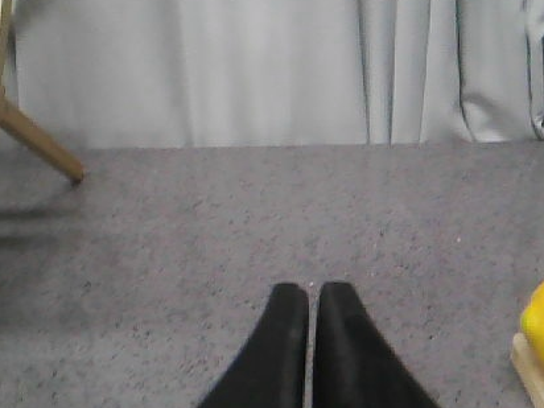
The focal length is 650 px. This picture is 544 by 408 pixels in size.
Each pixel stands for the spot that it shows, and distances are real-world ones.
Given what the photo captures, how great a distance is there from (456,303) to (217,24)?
37.6 centimetres

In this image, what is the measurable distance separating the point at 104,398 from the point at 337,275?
0.192 metres

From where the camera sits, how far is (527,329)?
372mm

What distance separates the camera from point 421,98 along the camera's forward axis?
0.695 m

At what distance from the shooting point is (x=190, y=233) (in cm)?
58.2

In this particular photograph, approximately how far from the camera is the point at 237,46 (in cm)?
68.4

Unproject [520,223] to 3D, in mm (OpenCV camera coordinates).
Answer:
(221, 18, 572)

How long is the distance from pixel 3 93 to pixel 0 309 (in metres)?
0.159

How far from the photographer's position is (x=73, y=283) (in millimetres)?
527

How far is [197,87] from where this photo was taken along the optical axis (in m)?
0.709

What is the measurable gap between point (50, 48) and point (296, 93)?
0.835 feet

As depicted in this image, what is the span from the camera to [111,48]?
673mm

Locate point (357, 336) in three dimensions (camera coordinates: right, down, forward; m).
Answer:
(0.012, 0.019, 0.094)

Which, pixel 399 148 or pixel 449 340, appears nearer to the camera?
pixel 449 340

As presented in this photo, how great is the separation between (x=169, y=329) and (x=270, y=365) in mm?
401

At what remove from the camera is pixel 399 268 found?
0.523 metres

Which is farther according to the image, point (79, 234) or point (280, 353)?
point (79, 234)

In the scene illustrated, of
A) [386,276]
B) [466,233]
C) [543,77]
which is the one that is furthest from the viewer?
[543,77]

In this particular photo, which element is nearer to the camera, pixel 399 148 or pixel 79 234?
pixel 79 234

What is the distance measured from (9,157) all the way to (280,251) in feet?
1.136

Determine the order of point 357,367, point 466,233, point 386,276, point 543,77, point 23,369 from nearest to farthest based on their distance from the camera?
point 357,367 → point 23,369 → point 386,276 → point 466,233 → point 543,77

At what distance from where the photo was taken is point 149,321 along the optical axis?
0.483 meters

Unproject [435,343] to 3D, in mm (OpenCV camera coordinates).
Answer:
(111, 95, 448)
